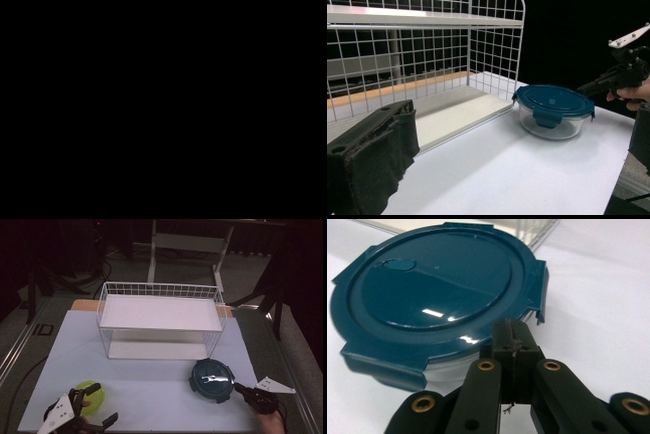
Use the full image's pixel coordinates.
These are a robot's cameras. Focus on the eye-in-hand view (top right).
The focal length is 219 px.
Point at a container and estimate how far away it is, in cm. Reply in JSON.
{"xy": [552, 110], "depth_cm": 38.4}
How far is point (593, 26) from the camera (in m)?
1.151
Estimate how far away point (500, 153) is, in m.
0.359
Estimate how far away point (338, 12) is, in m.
0.205
